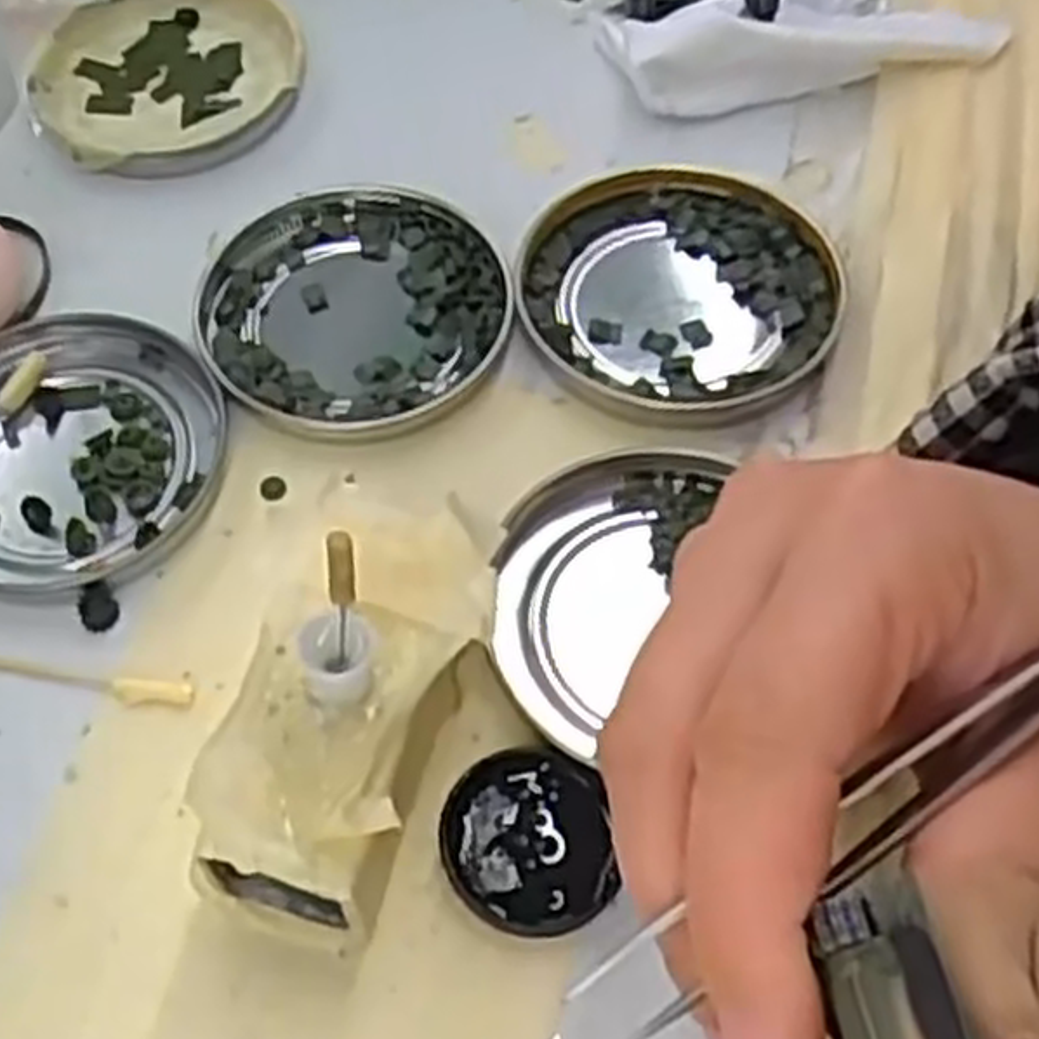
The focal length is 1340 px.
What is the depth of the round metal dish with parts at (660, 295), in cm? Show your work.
Edge pixels: (518, 295), (844, 295)
Physical size: about 8.2 cm
Size in the image = 844 - 518 = 326 px
Distance = focal length * physical size / size in the image = 1340 * 8.2 / 326 = 33.7 cm
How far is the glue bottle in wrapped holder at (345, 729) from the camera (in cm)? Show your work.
Edge pixels: (446, 508), (273, 927)
Physical size: about 8.9 cm
Size in the image = sqrt((446 - 273)^2 + (927 - 508)^2) = 453 px
Distance = focal length * physical size / size in the image = 1340 * 8.9 / 453 = 26.3 cm
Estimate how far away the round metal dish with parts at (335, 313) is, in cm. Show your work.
Edge pixels: (195, 309), (513, 309)
Physical size: about 8.2 cm
Size in the image = 513 - 195 = 318 px
Distance = focal length * physical size / size in the image = 1340 * 8.2 / 318 = 34.6 cm
